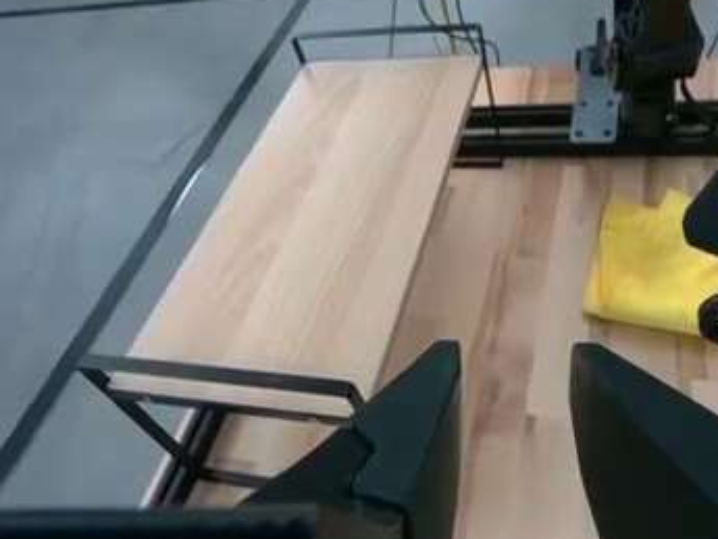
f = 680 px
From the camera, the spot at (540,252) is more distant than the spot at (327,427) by ten centimetres.
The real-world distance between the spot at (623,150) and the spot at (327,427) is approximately forty-nine centimetres.
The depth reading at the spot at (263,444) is sixty-four centimetres.
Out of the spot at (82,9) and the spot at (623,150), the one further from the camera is the spot at (82,9).
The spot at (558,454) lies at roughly fifty-five centimetres from the camera.
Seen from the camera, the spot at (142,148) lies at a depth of two hundred fifty-eight centimetres.
